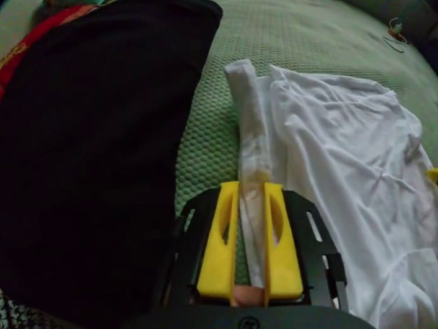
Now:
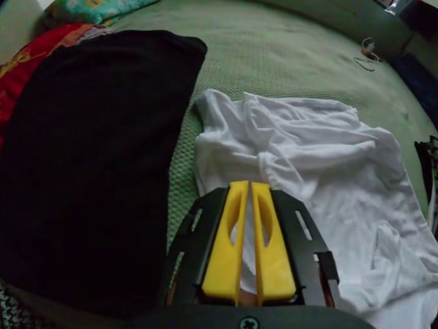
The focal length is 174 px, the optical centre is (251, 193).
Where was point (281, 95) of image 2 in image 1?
[314, 70]
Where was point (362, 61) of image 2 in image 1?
[391, 41]
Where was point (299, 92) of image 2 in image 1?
[333, 68]
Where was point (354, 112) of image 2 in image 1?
[393, 96]
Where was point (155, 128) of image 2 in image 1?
[155, 108]
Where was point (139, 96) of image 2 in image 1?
[135, 68]
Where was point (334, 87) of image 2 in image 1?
[368, 65]
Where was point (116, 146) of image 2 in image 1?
[103, 135]
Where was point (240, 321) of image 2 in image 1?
on the gripper
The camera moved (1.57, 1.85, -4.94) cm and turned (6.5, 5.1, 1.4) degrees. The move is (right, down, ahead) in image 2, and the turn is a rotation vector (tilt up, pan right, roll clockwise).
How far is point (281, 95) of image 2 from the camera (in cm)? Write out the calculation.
In image 1: (314, 70)
Lens distortion: too large to triangulate
Estimated depth ≈ 31.5 cm
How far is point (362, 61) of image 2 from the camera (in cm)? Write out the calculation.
In image 1: (391, 41)
Lens distortion: too large to triangulate
Estimated depth ≈ 66.1 cm
